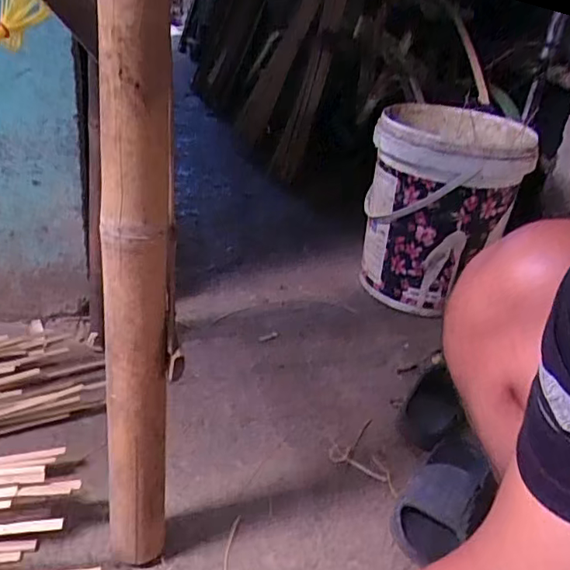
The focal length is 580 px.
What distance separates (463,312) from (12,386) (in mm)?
691

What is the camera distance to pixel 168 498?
2.474ft

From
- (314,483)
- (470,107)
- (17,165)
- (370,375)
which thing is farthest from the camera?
(470,107)

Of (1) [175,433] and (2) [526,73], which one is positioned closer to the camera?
(1) [175,433]

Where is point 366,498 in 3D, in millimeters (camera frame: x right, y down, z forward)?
(111, 290, 782)

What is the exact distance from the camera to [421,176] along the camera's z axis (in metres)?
1.083

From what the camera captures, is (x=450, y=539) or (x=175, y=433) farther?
(x=175, y=433)

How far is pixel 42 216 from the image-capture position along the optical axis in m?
0.954

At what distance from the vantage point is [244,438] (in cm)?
85.9

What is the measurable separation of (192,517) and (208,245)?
31.66 inches

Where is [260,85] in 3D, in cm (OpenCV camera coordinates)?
(-9.8, -80.2, 231.5)

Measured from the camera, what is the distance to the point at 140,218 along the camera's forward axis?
49.0cm

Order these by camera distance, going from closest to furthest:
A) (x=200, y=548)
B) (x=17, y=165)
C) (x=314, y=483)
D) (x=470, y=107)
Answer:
(x=200, y=548) < (x=314, y=483) < (x=17, y=165) < (x=470, y=107)

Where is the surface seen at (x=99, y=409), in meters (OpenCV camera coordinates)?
(-0.275, 0.184, 0.853)

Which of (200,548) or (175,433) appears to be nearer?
(200,548)

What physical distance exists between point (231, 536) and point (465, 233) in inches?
28.13

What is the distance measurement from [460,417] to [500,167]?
0.461 m

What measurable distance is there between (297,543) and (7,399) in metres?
0.443

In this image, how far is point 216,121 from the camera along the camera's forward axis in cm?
241.9

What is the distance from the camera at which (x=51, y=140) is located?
89.7 cm

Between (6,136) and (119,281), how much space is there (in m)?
0.500

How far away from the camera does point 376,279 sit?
1.259 meters

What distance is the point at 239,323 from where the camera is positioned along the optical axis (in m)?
1.111
